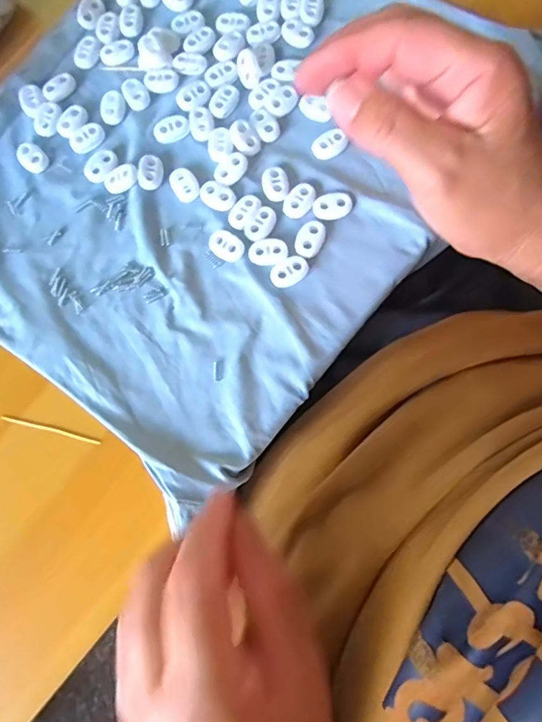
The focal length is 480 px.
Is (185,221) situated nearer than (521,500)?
No

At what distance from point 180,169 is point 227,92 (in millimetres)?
59

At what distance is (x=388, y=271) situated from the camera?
0.277 meters

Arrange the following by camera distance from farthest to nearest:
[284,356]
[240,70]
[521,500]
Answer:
1. [240,70]
2. [284,356]
3. [521,500]

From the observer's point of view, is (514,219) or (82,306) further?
(82,306)

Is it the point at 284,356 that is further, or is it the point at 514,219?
the point at 284,356

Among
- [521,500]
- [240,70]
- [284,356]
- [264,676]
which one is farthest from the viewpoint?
[240,70]

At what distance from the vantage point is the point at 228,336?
10.96 inches

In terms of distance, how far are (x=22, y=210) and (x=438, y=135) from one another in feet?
0.824

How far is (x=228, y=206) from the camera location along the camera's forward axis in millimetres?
292

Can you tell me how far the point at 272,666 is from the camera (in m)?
0.167

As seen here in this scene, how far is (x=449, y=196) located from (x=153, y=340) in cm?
17.5

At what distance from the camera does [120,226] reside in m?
0.298

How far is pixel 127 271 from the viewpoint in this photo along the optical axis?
0.292m

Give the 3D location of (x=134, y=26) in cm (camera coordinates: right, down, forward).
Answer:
(-9.2, -22.4, 32.4)

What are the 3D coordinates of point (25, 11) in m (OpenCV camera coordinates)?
(-0.182, -0.259, 0.358)

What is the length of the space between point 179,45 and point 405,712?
0.378 m

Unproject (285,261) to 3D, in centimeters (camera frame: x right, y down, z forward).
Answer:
(0.9, -5.8, 28.1)

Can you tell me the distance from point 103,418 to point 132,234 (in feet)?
0.370

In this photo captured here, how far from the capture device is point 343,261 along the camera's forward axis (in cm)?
28.1

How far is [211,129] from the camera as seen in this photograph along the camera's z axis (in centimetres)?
30.1

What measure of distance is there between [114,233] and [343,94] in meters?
0.163

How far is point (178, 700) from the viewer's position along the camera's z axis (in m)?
0.152
